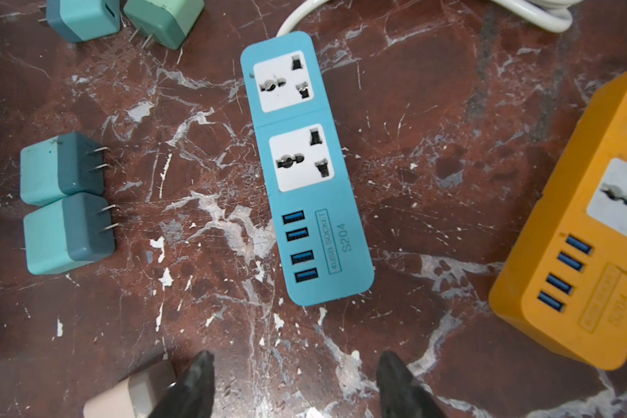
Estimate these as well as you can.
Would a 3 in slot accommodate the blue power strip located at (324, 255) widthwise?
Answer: yes
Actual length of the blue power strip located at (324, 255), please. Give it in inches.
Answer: 6.2
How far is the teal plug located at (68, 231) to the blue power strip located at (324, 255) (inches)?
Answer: 6.6
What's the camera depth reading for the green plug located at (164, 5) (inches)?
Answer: 8.6
